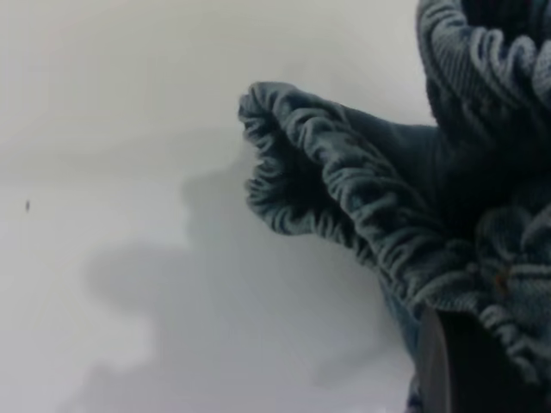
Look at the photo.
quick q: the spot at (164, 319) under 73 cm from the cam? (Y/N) Y.
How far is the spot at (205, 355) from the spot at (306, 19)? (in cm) 25.7 cm.
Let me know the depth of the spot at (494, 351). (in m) 0.102 m.
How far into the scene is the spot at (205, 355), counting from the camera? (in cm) 34.6 cm.
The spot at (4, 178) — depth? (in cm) 36.2 cm.
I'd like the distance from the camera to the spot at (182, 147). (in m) 0.378 m.
